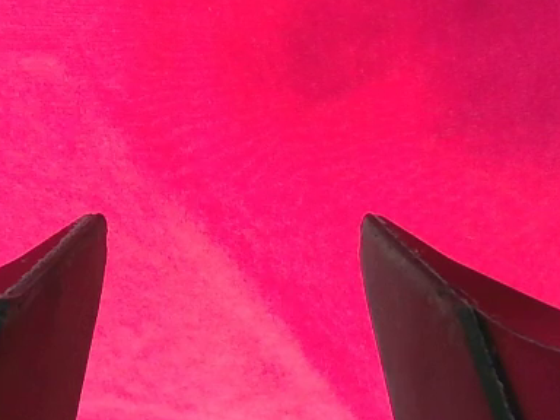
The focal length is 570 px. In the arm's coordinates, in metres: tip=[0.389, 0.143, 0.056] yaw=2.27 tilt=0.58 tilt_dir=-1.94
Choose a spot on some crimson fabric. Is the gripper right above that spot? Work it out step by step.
Crimson fabric: at (234, 26)
Spot straight below the gripper: (271, 166)
Offset right in the picture ≈ -0.012 m
Offset up in the picture ≈ 0.045 m
Picture right, in the arm's axes = (cos(yaw), sin(yaw)) = (cos(2.27), sin(2.27)) = (-0.644, 0.765)
Picture up, in the arm's axes = (-sin(yaw), cos(yaw)) = (-0.765, -0.644)
Move = offset right · picture right + offset up · picture up = -0.012 · (-0.644, 0.765) + 0.045 · (-0.765, -0.644) = (-0.027, -0.038) m
New position = tip + move = (0.389, 0.143) + (-0.027, -0.038) = (0.362, 0.105) m
Distance to move = √((-0.027)² + (-0.038)²) = 0.047 m
Lined up (within 0.02 m)? 0.047 ≥ 0.02, so no
